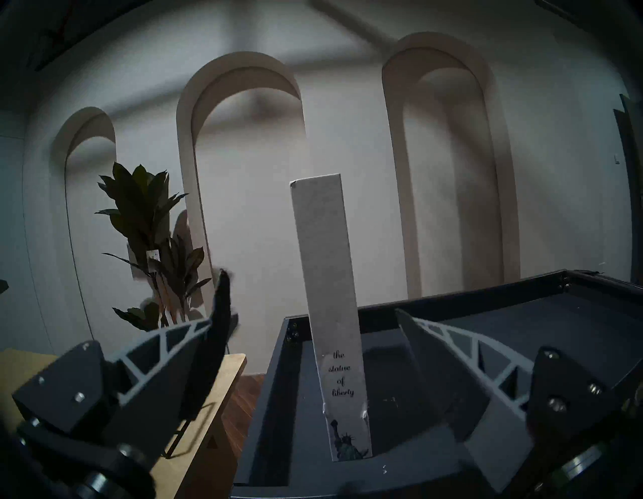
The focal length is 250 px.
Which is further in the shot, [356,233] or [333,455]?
[356,233]

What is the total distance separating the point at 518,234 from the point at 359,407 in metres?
1.773

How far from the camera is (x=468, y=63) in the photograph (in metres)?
1.472

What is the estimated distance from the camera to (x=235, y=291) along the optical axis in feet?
5.634

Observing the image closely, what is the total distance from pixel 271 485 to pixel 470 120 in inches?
81.97

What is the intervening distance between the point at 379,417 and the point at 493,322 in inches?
12.72

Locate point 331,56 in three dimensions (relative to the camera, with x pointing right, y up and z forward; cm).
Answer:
(8.3, 116.6, 136.0)

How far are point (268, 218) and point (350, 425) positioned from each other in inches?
60.28

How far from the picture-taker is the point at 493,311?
18.64 inches

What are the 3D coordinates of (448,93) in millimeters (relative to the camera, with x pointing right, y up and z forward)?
(916, 1079, 1539)

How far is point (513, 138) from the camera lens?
1.368 meters

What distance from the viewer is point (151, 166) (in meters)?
1.446

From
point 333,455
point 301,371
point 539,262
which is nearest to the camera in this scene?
point 333,455

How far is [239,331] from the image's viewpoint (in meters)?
1.749

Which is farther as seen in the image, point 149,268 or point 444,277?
point 444,277

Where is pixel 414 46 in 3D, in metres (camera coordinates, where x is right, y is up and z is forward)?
(0.676, 1.406, 1.482)

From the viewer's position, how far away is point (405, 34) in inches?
52.40

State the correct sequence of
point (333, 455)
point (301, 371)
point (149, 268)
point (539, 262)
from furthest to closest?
point (539, 262)
point (149, 268)
point (301, 371)
point (333, 455)

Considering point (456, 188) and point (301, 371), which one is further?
point (456, 188)

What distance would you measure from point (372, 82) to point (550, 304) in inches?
57.63

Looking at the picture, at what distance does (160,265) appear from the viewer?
134.8 centimetres

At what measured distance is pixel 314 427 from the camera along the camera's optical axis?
0.890 ft

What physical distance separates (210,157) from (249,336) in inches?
51.03
